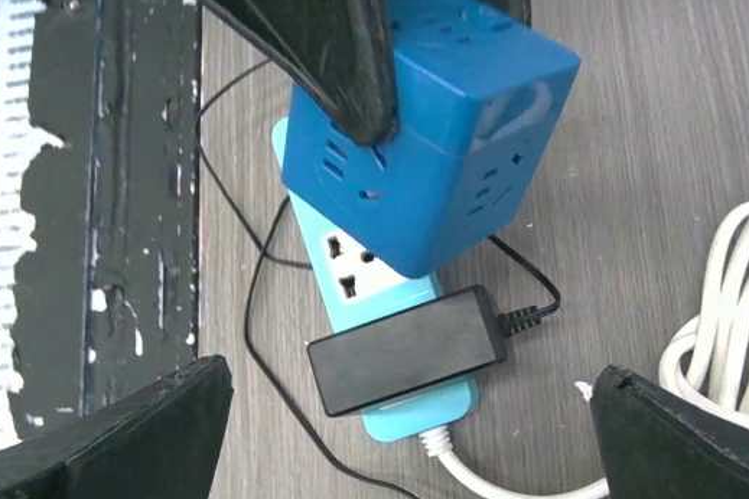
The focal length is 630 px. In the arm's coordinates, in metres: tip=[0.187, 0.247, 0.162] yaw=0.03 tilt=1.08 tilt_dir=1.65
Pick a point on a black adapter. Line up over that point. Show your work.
Black adapter: pixel (413, 351)
Going straight down, the gripper lands at: (437, 396)
Error right in the picture ≈ -0.007 m
Error up in the picture ≈ 0.015 m
Picture right, in the arm's axes = (cos(yaw), sin(yaw)) = (cos(0.03), sin(0.03)) = (1.000, 0.030)
Picture up, in the arm's axes = (-sin(yaw), cos(yaw)) = (-0.030, 1.000)
Move = error right * picture right + error up * picture up = -0.007 * (1.000, 0.030) + 0.015 * (-0.030, 1.000) = (-0.007, 0.015) m
New position = tip + move = (0.187, 0.247) + (-0.007, 0.015) = (0.180, 0.262) m
Distance to move = sqrt((-0.007)^2 + 0.015^2) = 0.017 m
Lined up before moving (within 0.02 m)? 0.017 < 0.02, so yes
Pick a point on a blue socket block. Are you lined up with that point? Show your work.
Blue socket block: pixel (417, 193)
Going straight down, the gripper lands at: (437, 396)
Error right in the picture ≈ 0.002 m
Error up in the picture ≈ 0.048 m
Picture right, in the arm's axes = (cos(yaw), sin(yaw)) = (cos(0.03), sin(0.03)) = (1.000, 0.030)
Picture up, in the arm's axes = (-sin(yaw), cos(yaw)) = (-0.030, 1.000)
Move = error right * picture right + error up * picture up = 0.002 * (1.000, 0.030) + 0.048 * (-0.030, 1.000) = (0.001, 0.048) m
New position = tip + move = (0.187, 0.247) + (0.001, 0.048) = (0.188, 0.295) m
Distance to move = sqrt(0.001^2 + 0.048^2) = 0.048 m
Lined up (within 0.02 m)? 0.048 >= 0.02, so no
